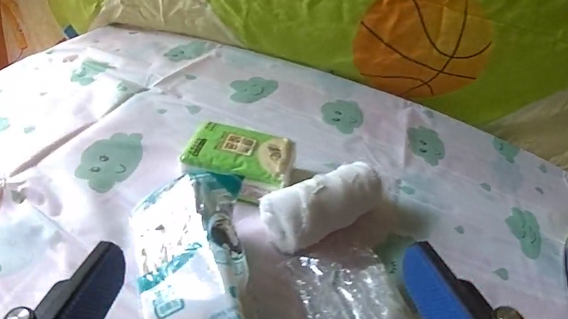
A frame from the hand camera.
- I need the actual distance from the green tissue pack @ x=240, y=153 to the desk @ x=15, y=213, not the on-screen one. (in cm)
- 15.7 cm
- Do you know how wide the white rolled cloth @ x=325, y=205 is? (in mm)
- 34 mm
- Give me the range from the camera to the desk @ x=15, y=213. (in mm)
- 172 mm
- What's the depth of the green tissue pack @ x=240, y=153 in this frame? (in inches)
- 8.5 in
